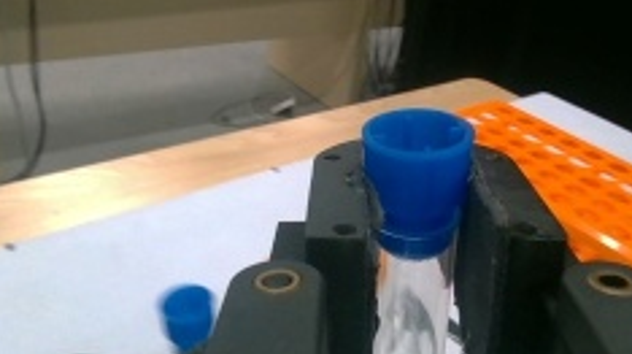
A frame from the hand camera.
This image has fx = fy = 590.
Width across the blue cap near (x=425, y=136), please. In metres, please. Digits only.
0.016
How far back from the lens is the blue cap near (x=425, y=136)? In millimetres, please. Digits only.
112
